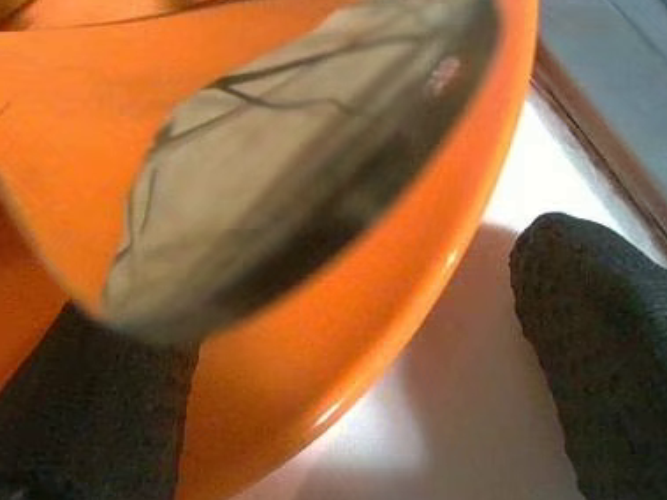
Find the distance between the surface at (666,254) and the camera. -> 115 millimetres
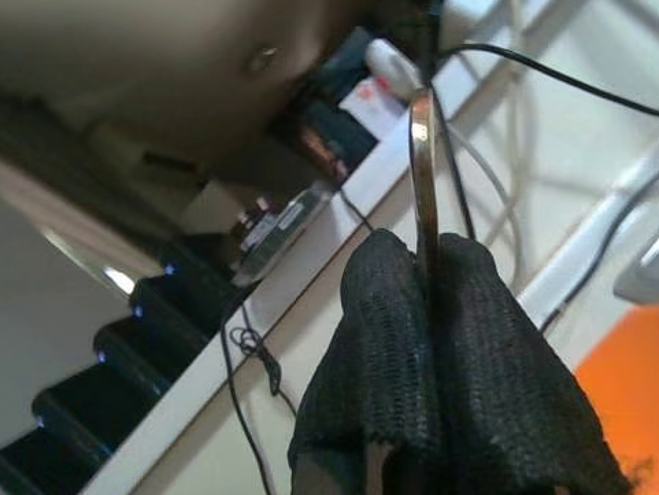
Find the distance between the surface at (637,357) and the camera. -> 264 millimetres
